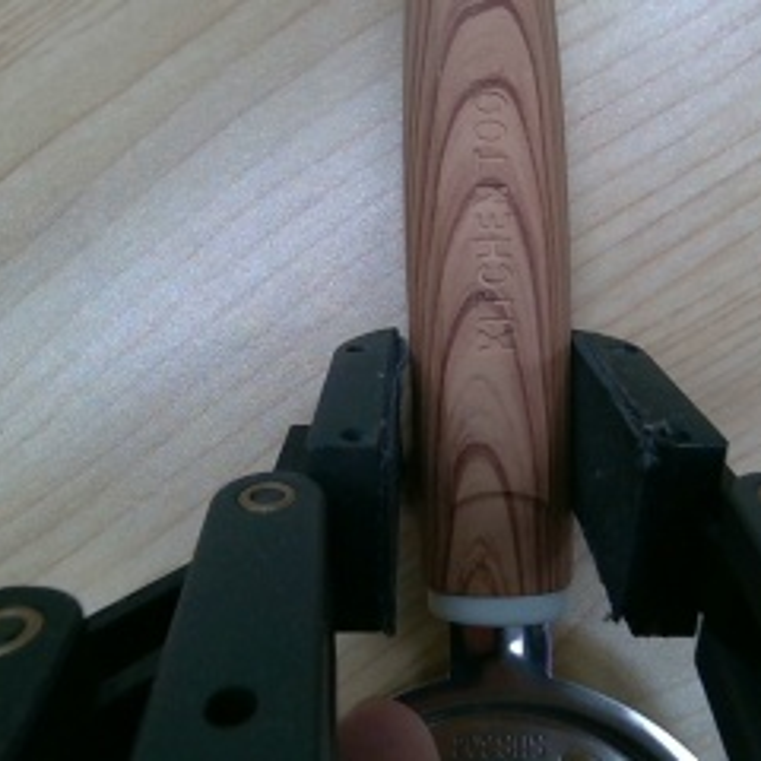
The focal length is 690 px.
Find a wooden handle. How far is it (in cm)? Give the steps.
Position in the image: (486, 229)
Endpoints: (409, 301), (564, 295)
Span in pixels = √((564 - 409)² + (301 - 295)²) = 155 px
Actual span ≈ 2.0 cm
Depth = focal length × actual span / span in pixels = 690 × 2.0 / 155 = 8.9 cm
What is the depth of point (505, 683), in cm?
8.7
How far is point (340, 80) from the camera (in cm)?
11.1
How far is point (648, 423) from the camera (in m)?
0.073
